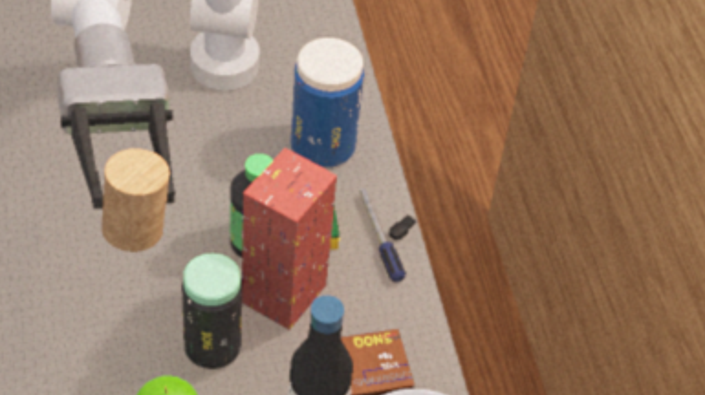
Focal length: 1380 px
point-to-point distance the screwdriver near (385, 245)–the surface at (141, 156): 0.4 metres.
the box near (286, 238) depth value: 1.4 metres.
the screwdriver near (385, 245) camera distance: 1.6 metres.
